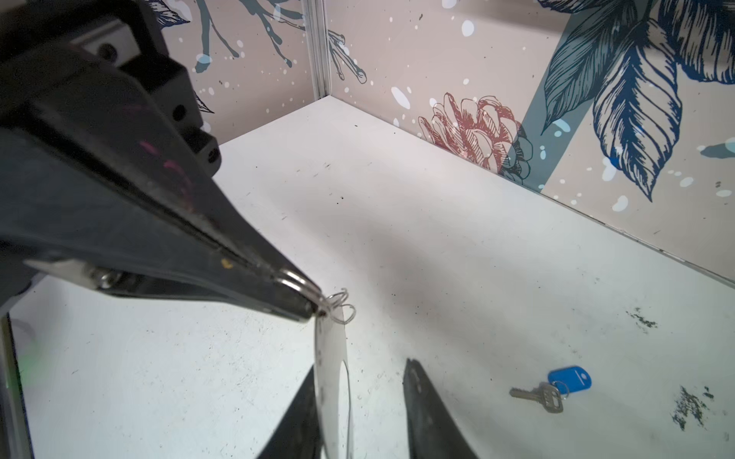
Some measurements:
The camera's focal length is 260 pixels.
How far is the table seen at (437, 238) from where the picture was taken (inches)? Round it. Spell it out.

Seventeen inches.

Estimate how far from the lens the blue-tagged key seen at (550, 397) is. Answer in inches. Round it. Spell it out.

Eleven inches.

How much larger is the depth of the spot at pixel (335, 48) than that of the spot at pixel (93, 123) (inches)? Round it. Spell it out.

Twenty-five inches.

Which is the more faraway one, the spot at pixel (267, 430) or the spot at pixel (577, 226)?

The spot at pixel (577, 226).

